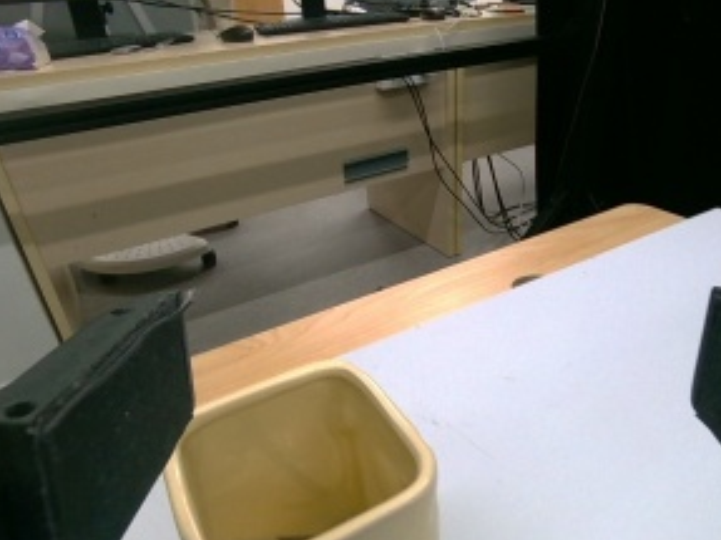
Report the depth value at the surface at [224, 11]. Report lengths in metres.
1.69 m
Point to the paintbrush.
paintbrush not found
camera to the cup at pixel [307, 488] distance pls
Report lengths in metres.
0.25 m
